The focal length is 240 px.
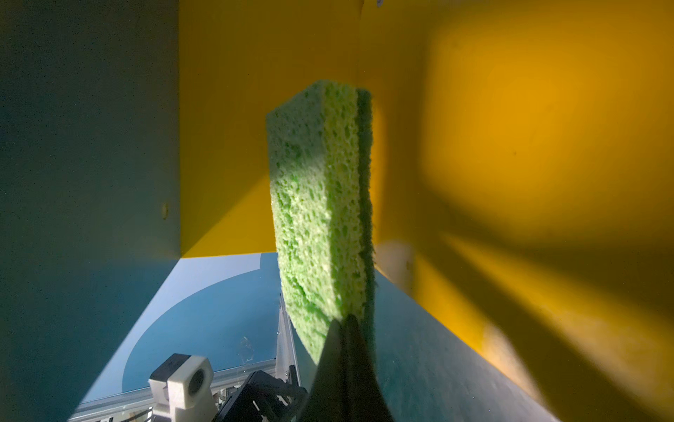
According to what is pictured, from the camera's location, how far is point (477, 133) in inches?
3.17

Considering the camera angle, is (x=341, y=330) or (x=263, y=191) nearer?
(x=341, y=330)

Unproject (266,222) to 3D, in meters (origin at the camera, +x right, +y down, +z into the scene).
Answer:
(-0.053, 0.019, 0.172)

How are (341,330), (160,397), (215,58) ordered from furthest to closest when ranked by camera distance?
(160,397) > (215,58) > (341,330)

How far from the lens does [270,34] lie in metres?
0.15

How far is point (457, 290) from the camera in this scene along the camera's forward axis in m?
0.10

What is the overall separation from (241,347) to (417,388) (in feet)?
2.44

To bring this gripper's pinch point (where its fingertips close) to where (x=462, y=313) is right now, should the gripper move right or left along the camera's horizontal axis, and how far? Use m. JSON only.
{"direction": "right", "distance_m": 0.054}

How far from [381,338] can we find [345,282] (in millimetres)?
111

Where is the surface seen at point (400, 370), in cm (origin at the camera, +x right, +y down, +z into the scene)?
(4.0, 10.7, 15.3)

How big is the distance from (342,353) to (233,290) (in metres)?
0.66

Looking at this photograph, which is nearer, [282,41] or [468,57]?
[468,57]

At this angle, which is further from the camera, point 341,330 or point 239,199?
point 239,199

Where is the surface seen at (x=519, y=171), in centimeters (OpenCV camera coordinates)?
(5.3, -0.6, 6.9)

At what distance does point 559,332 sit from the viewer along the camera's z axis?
2.68 inches

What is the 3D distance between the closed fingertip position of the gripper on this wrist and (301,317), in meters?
0.03

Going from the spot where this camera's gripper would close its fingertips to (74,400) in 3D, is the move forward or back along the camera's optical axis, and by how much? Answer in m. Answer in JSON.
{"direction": "back", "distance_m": 0.031}

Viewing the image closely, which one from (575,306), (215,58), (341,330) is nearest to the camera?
(575,306)

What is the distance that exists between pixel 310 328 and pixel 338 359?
0.131ft

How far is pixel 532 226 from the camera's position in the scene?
6.8cm

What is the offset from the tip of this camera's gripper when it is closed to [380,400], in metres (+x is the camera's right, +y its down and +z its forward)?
(0.011, -0.003, -0.036)

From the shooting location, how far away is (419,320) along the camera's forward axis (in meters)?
0.14

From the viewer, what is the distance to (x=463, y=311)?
0.327 ft

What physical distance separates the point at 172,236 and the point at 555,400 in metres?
0.18

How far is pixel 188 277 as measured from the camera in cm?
58.6

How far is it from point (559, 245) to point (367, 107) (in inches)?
2.88

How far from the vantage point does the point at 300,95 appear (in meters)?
0.10
